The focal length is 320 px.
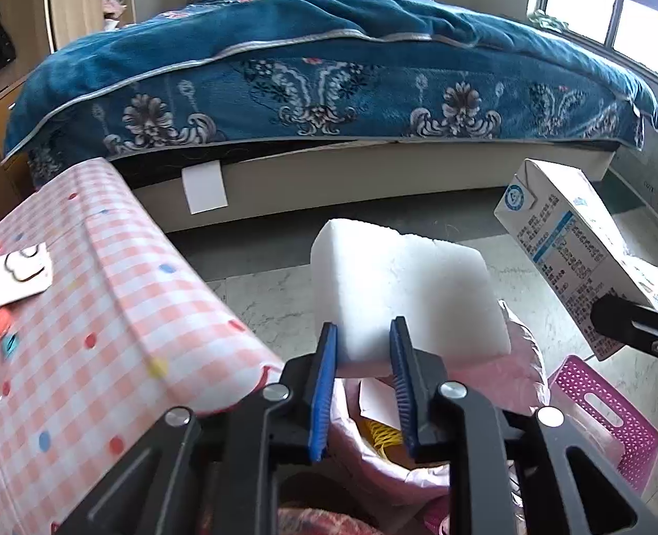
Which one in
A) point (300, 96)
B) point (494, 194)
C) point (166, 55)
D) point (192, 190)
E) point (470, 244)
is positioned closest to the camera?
point (166, 55)

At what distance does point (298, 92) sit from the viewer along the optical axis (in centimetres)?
48.1

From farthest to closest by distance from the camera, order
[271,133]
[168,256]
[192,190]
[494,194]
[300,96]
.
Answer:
1. [494,194]
2. [192,190]
3. [271,133]
4. [300,96]
5. [168,256]

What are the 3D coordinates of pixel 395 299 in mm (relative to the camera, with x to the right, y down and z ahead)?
(27, 13, 130)

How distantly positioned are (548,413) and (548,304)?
813 millimetres

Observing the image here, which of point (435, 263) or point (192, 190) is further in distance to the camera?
point (192, 190)

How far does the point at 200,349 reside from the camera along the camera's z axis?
0.193 meters

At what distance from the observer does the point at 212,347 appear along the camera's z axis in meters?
0.199

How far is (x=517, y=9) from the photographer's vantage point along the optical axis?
1.425 m

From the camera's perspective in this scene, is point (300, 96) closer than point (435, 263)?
No

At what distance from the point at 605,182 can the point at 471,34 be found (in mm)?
1298

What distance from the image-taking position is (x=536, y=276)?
74.9 cm

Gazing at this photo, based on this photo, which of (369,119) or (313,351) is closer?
(369,119)

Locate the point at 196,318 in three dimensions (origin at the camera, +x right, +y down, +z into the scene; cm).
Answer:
(-9.6, 3.7, 21.5)

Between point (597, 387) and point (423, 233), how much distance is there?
609mm

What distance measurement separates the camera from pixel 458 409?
67 mm

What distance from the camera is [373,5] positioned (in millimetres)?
403

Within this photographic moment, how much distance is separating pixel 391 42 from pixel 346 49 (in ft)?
0.256

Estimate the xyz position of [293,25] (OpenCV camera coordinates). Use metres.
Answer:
(-0.067, -0.381, 0.400)

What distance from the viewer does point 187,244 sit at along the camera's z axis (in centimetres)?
83.5

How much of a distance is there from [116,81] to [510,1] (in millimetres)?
2564

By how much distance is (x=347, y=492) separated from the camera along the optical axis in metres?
0.447

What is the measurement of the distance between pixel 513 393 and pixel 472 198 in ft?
2.561
